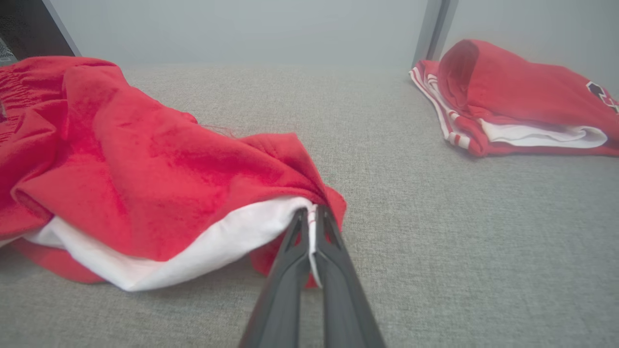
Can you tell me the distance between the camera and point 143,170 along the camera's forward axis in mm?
132

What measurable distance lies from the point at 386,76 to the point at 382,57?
0.37 meters

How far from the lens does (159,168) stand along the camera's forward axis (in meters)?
0.13

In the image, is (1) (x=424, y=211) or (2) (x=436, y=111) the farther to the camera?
(2) (x=436, y=111)

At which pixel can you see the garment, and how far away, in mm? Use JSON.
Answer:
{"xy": [144, 169], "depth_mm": 132}

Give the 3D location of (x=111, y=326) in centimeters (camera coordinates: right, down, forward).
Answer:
(-9.9, 6.7, 11.6)

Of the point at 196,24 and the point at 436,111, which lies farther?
the point at 196,24

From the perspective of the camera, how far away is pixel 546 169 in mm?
187

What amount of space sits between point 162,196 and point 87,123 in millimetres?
96

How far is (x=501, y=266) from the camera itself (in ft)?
0.44

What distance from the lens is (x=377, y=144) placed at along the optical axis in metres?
0.20

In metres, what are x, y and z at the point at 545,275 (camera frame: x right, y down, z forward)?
(0.134, 0.047, 0.129)

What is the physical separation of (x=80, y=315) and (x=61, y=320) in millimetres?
10

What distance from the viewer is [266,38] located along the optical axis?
2.010 ft

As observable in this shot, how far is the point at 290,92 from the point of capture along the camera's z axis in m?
0.27

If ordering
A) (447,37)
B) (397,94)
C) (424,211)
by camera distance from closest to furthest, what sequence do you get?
(424,211), (397,94), (447,37)

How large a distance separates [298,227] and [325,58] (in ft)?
2.14

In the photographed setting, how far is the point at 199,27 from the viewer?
610 millimetres
